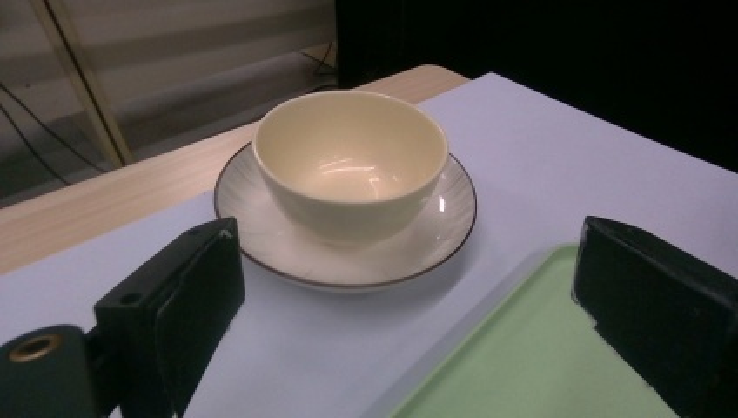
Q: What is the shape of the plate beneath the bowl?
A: Round
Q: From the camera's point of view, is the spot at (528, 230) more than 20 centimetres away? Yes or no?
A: yes
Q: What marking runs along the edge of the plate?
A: A thin dark line
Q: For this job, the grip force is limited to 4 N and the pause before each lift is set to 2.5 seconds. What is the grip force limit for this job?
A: The grip force limit is 4 N.
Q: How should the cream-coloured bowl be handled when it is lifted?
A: Gently, with a steady grip
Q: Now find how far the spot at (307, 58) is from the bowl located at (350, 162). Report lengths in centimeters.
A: 204.9
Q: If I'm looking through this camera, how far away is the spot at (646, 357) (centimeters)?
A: 7.2
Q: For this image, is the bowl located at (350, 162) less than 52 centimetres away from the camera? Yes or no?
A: yes
